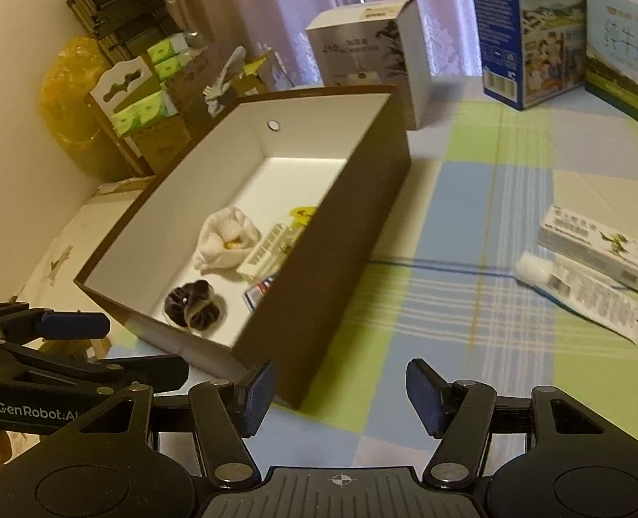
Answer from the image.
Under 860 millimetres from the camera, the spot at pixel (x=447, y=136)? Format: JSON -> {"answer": true}
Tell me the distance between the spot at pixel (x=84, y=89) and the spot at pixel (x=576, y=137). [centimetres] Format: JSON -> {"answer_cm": 158.0}
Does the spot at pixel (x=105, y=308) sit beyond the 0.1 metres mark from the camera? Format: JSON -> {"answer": true}
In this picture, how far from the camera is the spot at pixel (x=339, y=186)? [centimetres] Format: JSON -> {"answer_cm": 29.5}
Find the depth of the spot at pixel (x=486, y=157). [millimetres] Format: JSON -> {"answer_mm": 434}
